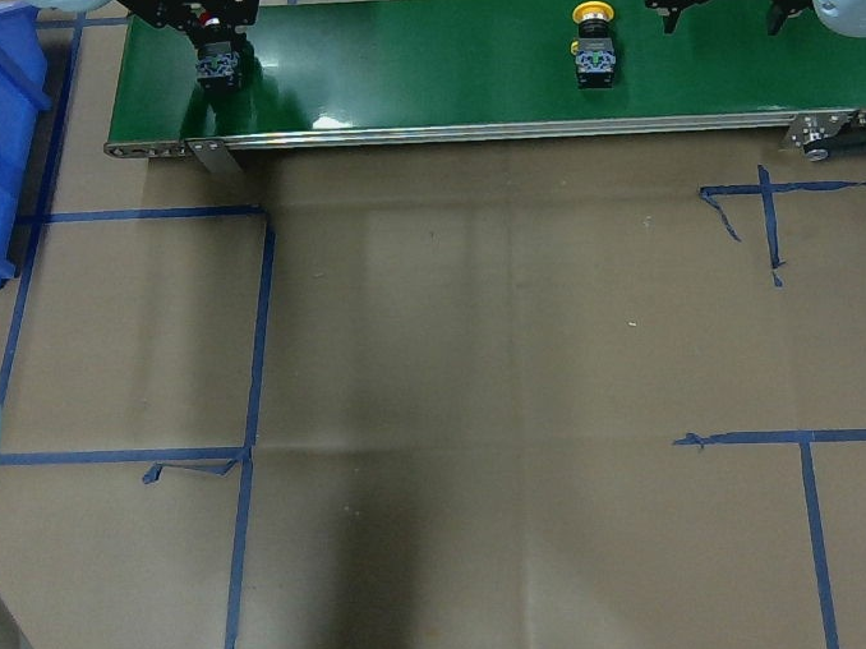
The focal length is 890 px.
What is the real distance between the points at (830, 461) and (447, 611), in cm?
34.9
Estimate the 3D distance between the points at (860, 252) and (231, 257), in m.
0.603
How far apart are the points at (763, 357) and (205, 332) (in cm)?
51.9
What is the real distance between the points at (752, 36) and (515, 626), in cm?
57.6
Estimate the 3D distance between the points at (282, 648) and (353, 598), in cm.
6.6
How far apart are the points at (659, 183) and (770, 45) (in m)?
0.169
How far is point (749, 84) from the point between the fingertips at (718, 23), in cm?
8.3
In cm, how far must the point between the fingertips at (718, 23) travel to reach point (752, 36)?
9.3
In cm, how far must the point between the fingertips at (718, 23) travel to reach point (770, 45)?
9.9
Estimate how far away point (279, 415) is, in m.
0.808
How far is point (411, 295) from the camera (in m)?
0.849
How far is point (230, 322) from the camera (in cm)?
84.6
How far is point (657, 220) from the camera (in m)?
0.868
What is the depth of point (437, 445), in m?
0.789
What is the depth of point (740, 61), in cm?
86.2
